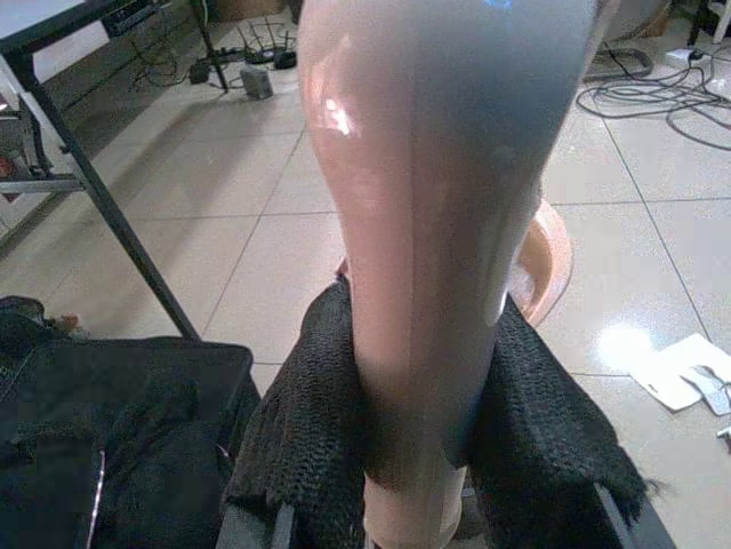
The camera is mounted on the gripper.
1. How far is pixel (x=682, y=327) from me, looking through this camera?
35.3 inches.
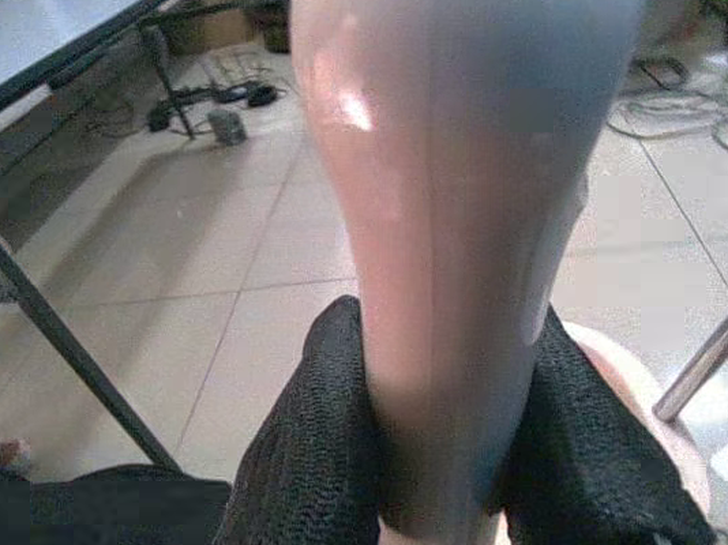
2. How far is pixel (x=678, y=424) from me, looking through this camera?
16.4 inches.
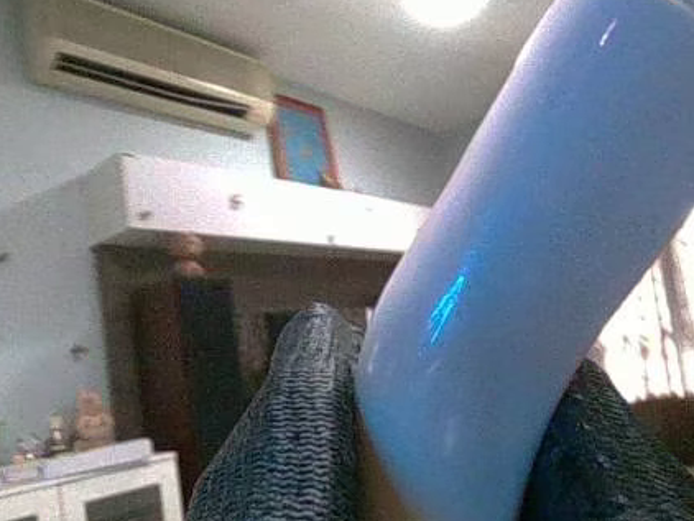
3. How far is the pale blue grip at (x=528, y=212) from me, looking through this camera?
2.7 inches.
